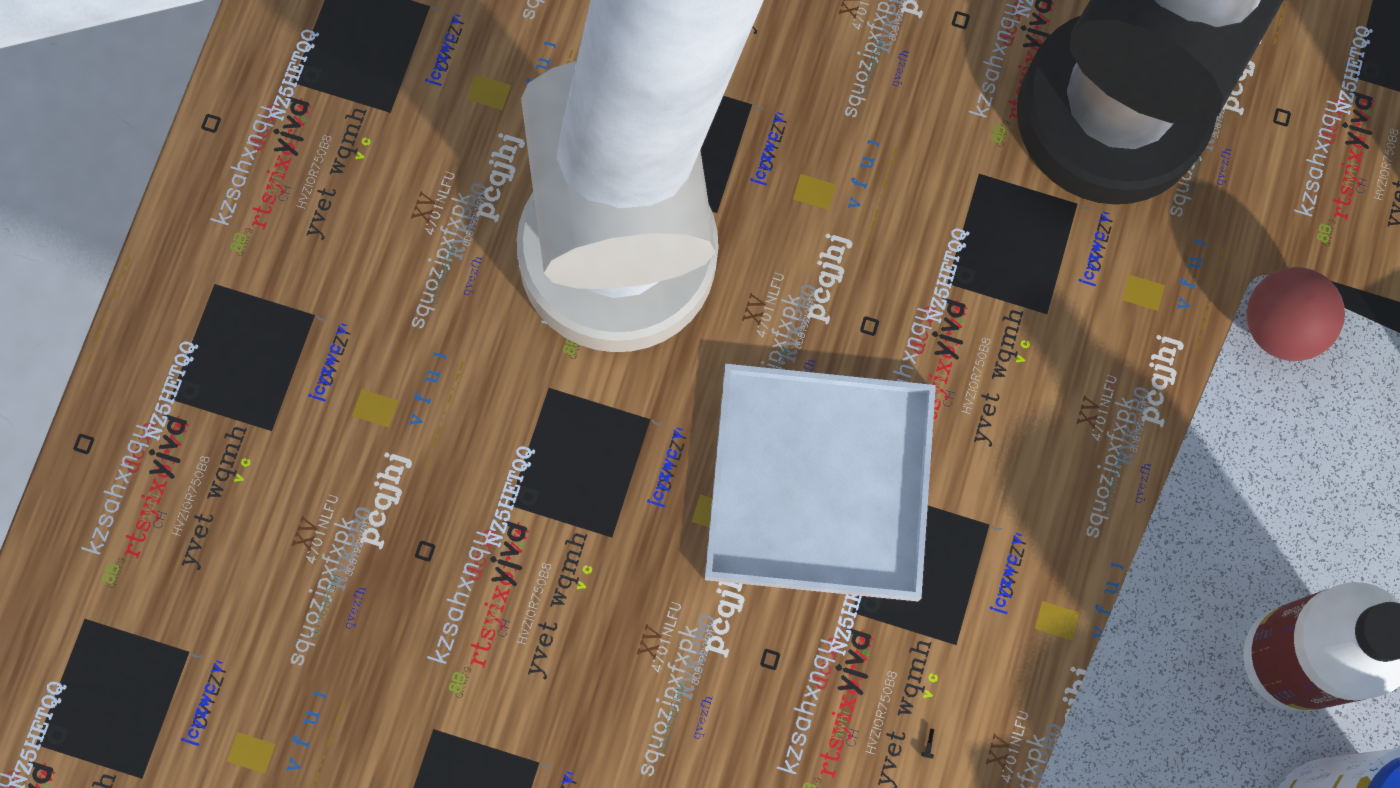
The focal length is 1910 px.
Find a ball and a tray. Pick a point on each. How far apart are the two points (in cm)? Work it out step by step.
Ball: pixel (1295, 314), depth: about 112.8 cm
Tray: pixel (821, 483), depth: about 114.4 cm
Difference in the image plane: about 29.6 cm
Depth difference = 114.4 - 112.8 = 1.6 cm
Straight-line distance = sqrt(difference in the image plane^2 + depth difference^2) = sqrt(29.6^2 + 1.6^2) = 29.6 cm
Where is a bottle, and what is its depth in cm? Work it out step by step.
Pixel: (1326, 648)
Opposite edges: (1314, 593), (1336, 705)
Size in pixels = sqrt((1336 - 1314)^2 + (705 - 593)^2) = 114 px
True size: about 6.3 cm
Distance from the camera = focal length * true size / size in pixels = 1910 * 6.3 / 114 = 105.6 cm
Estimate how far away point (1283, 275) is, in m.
1.141
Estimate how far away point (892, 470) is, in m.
1.148
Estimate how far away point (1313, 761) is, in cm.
110.4
